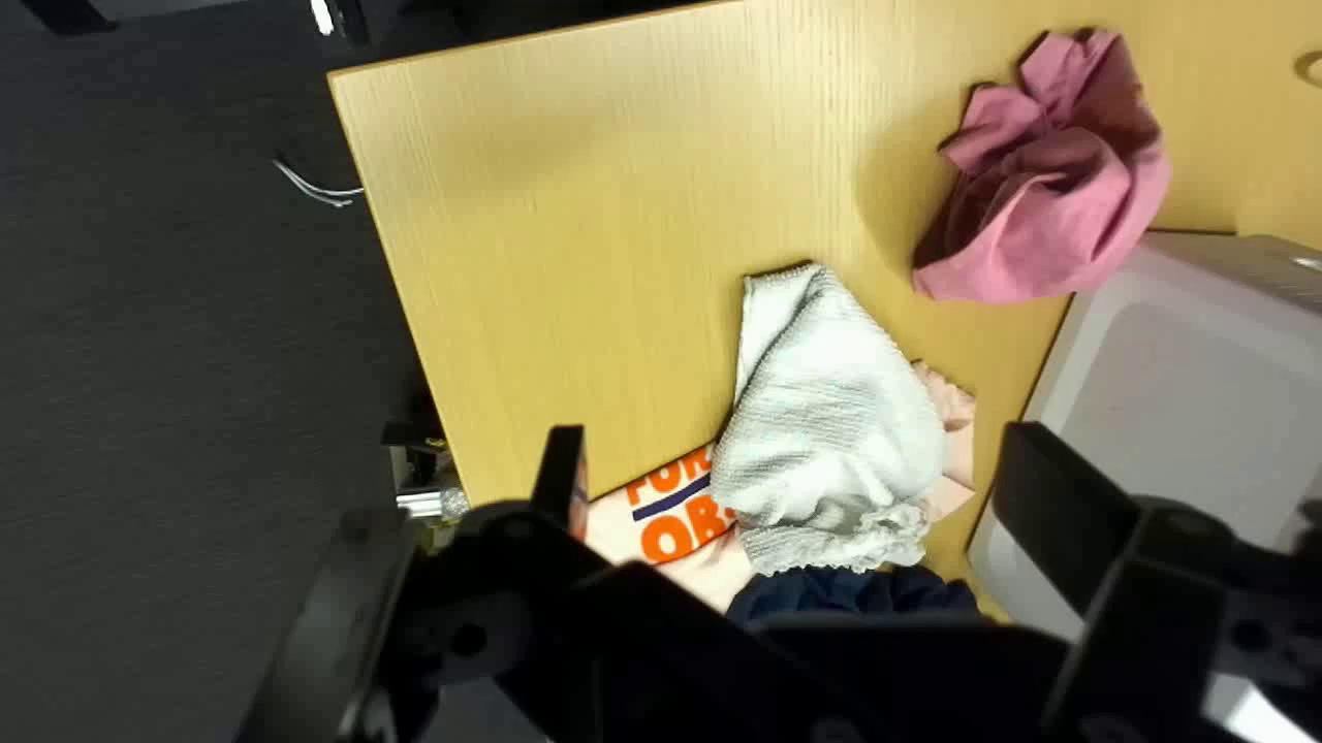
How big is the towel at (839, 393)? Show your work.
True size ≈ 22.7 cm
Opposite edges: (808, 564), (856, 301)
Apparent size = √((856 - 808)² + (564 - 301)²) = 267 px
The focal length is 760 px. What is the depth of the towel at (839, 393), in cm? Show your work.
Distance from the camera = focal length × true size / apparent size = 760 × 22.7 / 267 = 64.6 cm
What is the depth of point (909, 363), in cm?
65.6
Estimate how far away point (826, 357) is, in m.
0.597
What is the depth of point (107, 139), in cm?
107.8
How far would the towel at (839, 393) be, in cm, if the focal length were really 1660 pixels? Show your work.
Distance from the camera = focal length × true size / apparent size = 1660 × 22.7 / 267 = 141.1 cm
